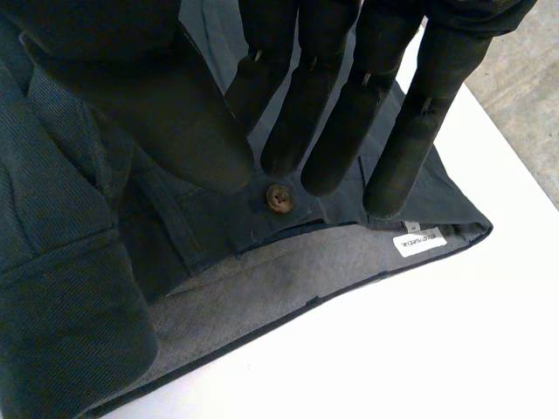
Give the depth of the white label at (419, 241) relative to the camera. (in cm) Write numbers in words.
Twenty-nine centimetres.
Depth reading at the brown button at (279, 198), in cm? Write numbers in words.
Twenty-two centimetres.
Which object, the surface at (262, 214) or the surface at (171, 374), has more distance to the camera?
The surface at (262, 214).
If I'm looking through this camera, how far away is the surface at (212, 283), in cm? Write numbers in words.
Eighteen centimetres.
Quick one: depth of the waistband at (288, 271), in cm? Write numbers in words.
Twenty-one centimetres.
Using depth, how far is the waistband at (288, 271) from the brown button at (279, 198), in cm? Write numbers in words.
Five centimetres.
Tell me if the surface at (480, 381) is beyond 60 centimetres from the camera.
No.
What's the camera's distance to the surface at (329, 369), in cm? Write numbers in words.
Nineteen centimetres.
